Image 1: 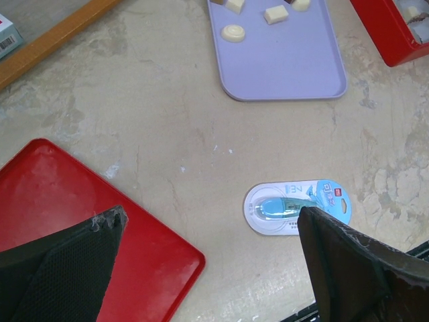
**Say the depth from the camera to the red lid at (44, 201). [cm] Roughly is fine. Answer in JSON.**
{"result_cm": 33}

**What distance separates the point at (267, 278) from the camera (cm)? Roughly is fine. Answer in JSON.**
{"result_cm": 37}

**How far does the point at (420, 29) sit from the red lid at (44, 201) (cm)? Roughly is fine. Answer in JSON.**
{"result_cm": 70}

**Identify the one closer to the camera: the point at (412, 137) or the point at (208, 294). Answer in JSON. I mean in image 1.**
{"result": "point at (208, 294)"}

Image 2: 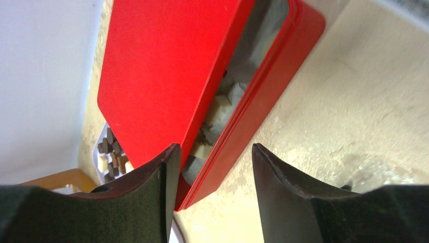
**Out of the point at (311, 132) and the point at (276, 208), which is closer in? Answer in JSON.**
{"result": "point at (276, 208)"}

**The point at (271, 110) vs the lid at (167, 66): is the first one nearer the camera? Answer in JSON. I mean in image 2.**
{"result": false}

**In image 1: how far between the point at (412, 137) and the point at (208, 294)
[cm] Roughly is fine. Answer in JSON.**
{"result_cm": 43}

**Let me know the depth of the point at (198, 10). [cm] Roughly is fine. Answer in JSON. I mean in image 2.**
{"result_cm": 15}

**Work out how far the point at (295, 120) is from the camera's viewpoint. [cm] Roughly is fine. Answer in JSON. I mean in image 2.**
{"result_cm": 21}

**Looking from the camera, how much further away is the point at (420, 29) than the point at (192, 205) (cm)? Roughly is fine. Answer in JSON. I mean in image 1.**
{"result_cm": 16}

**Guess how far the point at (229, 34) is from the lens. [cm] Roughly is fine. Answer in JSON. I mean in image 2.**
{"result_cm": 14}

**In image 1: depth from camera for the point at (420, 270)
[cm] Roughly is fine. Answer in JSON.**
{"result_cm": 7}

